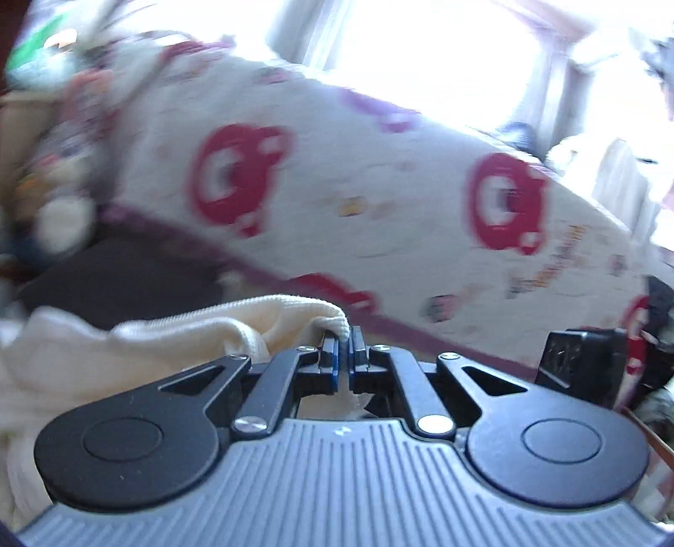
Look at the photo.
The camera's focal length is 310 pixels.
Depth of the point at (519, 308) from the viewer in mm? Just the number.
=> 639
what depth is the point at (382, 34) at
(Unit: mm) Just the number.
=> 1888
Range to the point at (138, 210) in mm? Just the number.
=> 563
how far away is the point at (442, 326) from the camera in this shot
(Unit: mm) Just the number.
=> 667
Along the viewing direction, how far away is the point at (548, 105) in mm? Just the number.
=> 1874
